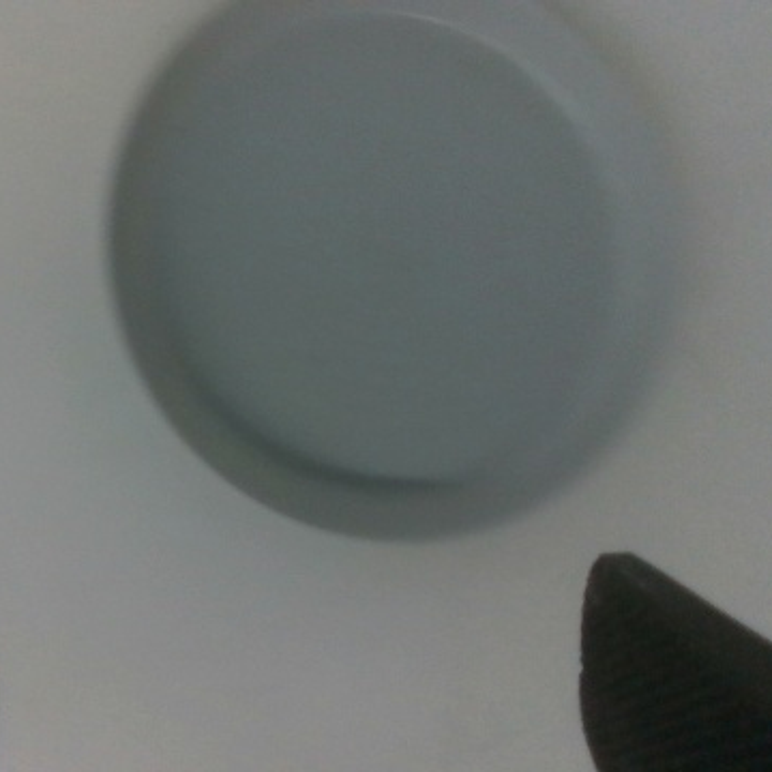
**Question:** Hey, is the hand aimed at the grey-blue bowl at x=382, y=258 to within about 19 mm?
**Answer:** No

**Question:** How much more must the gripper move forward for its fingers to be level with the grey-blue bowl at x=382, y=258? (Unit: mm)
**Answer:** In the pointing direction, the distance still to close between the jaws and the grey-blue bowl at x=382, y=258 is 218 mm.

